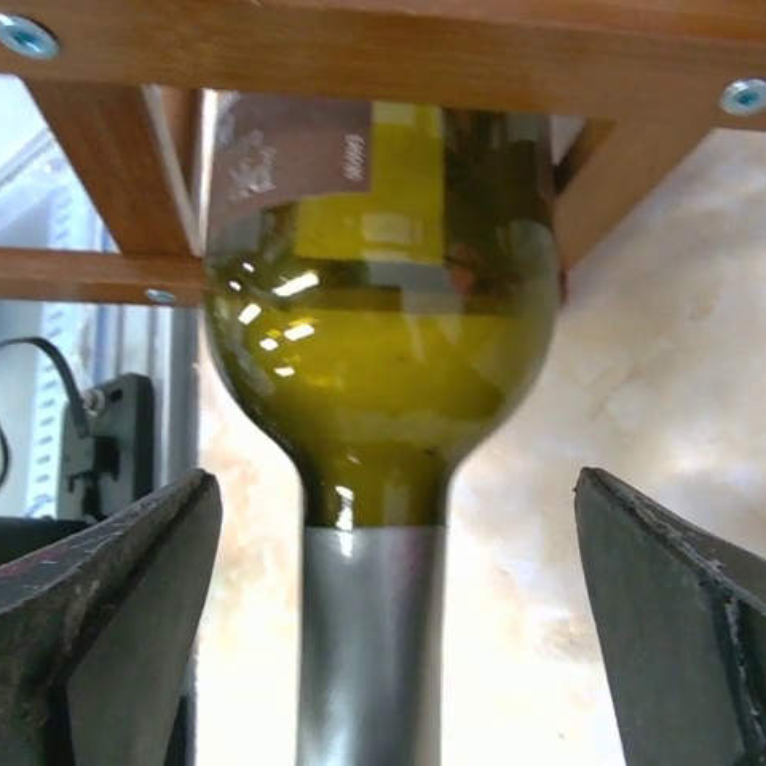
- the wine bottle @ (379, 319) lateral position vs fingertips: left: 2 mm
